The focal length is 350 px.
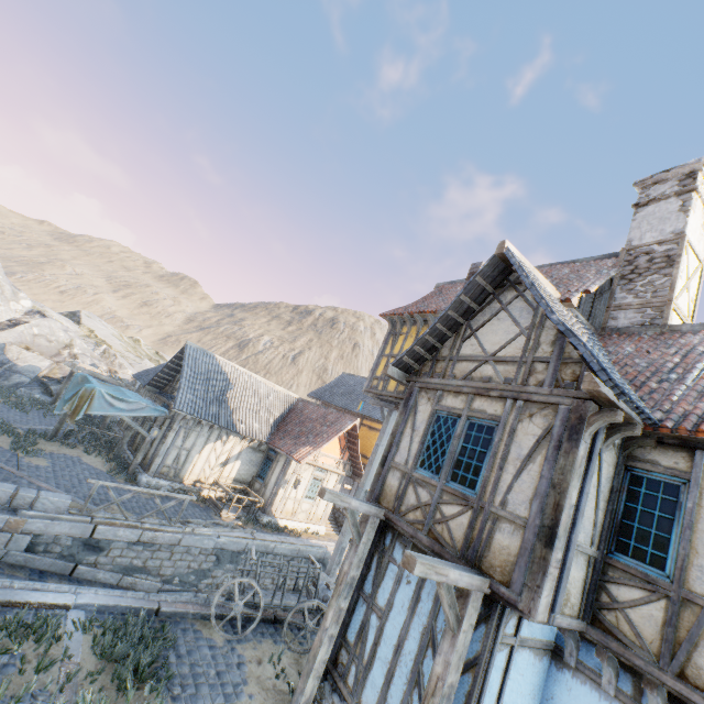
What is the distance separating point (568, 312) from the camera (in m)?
7.80

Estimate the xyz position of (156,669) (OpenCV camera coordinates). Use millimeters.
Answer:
(-3579, 5818, 6453)

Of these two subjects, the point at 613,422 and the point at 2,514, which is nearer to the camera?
the point at 613,422

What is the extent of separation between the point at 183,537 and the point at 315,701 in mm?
7451

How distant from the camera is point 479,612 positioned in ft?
17.1

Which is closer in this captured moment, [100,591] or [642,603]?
[642,603]

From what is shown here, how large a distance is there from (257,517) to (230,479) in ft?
8.63

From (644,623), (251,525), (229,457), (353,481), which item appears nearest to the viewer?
(644,623)

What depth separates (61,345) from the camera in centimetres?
2545

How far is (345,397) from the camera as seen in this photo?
82.9ft

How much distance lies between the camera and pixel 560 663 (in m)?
5.41

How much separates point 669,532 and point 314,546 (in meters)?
14.8

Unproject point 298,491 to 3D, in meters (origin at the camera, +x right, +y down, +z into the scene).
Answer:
(-2.73, 7.12, 18.00)

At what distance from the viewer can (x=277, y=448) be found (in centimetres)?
1794

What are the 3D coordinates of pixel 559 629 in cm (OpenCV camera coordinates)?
(309, 415, 525)

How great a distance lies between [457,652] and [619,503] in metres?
3.19

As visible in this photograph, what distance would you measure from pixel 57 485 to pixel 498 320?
14547 mm

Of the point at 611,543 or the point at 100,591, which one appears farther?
the point at 100,591

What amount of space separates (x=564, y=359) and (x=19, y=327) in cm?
3077

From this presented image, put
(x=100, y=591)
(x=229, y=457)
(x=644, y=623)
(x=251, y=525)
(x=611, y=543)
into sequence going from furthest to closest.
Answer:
(x=229, y=457) → (x=251, y=525) → (x=100, y=591) → (x=611, y=543) → (x=644, y=623)

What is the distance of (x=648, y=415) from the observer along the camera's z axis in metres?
4.92

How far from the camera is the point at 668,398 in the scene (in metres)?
5.43

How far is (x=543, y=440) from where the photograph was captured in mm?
5410
